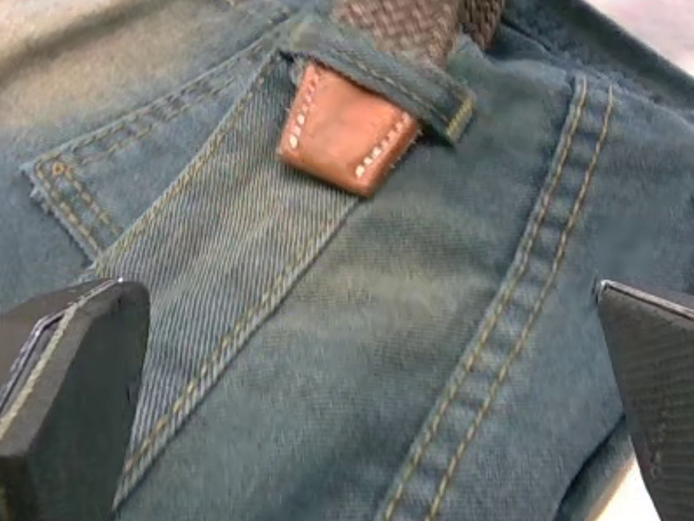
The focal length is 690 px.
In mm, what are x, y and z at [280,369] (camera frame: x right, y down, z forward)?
(-16, 26, 160)

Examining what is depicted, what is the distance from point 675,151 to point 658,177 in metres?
0.01

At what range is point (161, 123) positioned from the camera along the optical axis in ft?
0.64

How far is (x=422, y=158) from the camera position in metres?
0.20

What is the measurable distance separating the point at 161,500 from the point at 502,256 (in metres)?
0.11

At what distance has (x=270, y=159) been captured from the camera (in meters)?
0.19

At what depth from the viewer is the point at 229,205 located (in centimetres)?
18.4

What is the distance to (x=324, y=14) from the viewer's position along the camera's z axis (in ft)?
0.68

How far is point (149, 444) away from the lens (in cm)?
14.5

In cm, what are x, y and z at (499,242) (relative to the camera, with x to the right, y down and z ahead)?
(4.2, -0.5, 19.2)

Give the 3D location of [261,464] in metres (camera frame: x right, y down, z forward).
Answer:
(-0.019, 0.044, 0.147)

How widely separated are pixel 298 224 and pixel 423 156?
0.144 feet

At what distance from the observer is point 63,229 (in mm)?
172

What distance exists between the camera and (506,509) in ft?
0.50

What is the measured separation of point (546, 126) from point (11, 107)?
15.2 centimetres

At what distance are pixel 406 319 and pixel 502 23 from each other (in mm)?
128

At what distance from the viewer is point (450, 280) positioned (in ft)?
0.61

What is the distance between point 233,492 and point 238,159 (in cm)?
9.0
